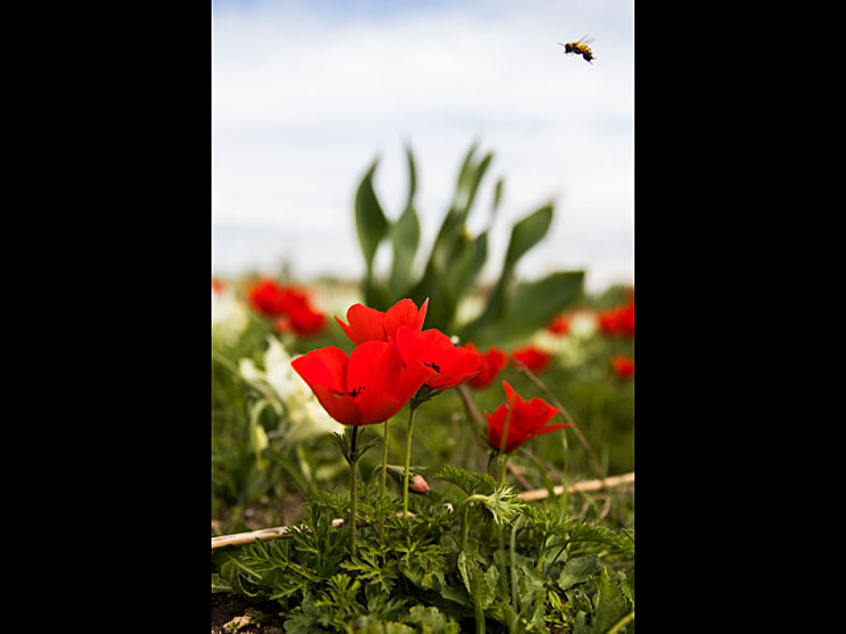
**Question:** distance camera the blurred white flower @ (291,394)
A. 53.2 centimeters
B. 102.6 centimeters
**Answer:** A.

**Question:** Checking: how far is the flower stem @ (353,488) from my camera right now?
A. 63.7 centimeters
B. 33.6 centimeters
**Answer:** B.

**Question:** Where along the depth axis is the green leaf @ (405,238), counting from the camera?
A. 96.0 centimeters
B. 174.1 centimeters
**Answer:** A.

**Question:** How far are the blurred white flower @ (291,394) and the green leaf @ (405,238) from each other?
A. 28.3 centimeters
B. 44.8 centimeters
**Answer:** B.

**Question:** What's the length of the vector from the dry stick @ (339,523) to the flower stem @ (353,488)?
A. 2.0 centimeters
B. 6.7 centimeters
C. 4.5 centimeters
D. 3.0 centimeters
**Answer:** B.

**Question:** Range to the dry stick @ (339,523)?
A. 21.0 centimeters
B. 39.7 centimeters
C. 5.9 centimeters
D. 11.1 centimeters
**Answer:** B.

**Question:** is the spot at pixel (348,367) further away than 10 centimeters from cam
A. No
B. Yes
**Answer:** B.

